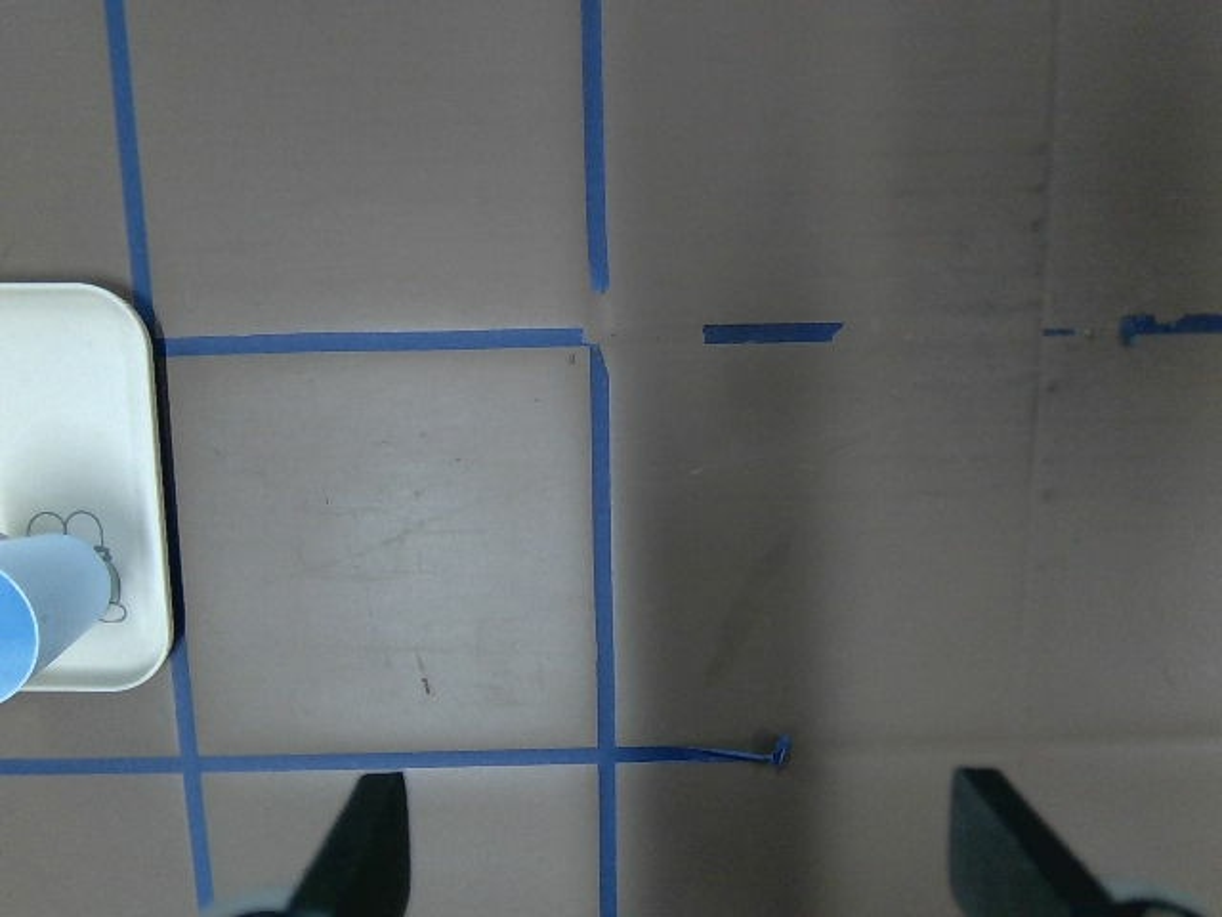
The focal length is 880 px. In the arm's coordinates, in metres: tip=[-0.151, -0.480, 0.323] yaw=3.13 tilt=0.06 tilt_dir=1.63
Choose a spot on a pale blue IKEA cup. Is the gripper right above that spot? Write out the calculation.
Pale blue IKEA cup: pixel (52, 577)
Spot straight below the gripper: (636, 471)
Gap right in the picture ≈ -0.289 m
Gap up in the picture ≈ -0.040 m
Picture right, in the arm's axes = (cos(yaw), sin(yaw)) = (cos(3.13), sin(3.13)) = (-1.000, 0.012)
Picture up, in the arm's axes = (-sin(yaw), cos(yaw)) = (-0.012, -1.000)
Move = gap right × picture right + gap up × picture up = -0.289 × (-1.000, 0.012) + (-0.040) × (-0.012, -1.000) = (0.289, 0.037) m
Target = tip + move = (-0.151, -0.480) + (0.289, 0.037) = (0.138, -0.443) m
Length of the move = √(0.289² + 0.037²) = 0.291 m
Lined up (within 0.02 m)? 0.291 ≥ 0.02, so no
